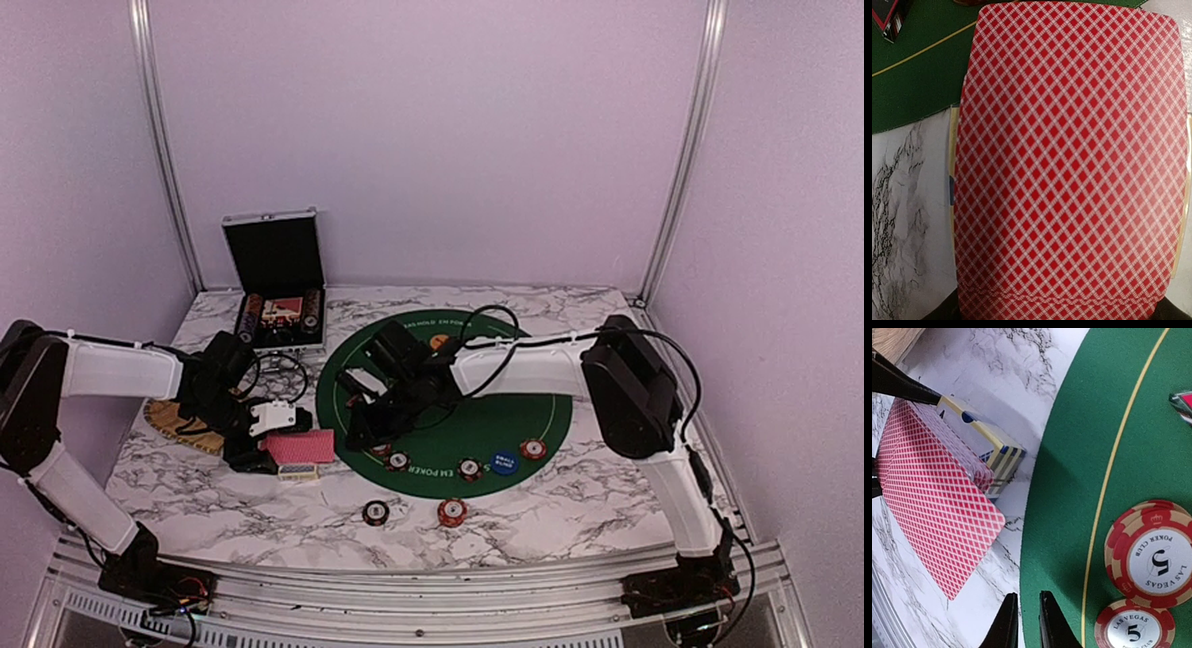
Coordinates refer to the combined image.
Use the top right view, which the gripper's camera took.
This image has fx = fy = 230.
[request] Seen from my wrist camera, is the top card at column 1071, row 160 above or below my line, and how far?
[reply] The top card at column 1071, row 160 is 2.5in up.
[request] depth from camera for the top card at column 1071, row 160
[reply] It's roughly 2.2in from the lens.
